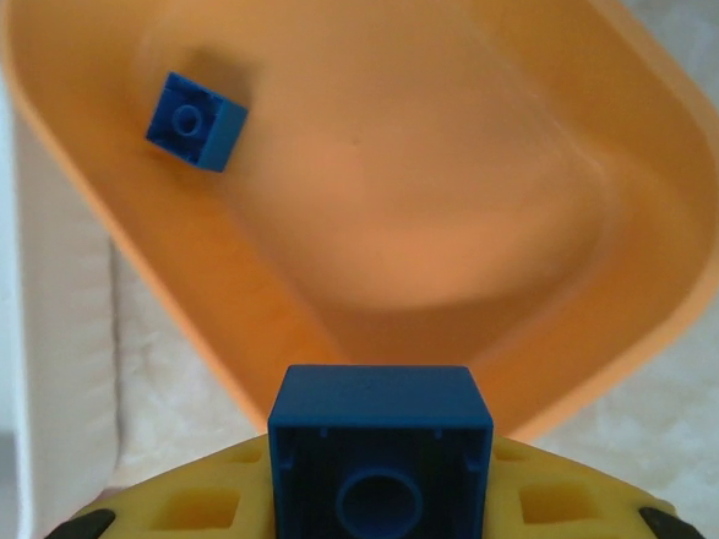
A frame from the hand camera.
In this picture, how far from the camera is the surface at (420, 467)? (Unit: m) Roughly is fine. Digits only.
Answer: 0.07
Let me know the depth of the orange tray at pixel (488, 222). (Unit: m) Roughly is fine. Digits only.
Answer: 0.20
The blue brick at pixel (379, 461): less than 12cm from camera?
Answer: Yes
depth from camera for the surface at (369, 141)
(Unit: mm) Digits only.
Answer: 210
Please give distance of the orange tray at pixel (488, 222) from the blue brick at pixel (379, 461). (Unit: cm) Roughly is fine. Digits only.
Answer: 15
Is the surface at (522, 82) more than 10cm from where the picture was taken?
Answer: Yes
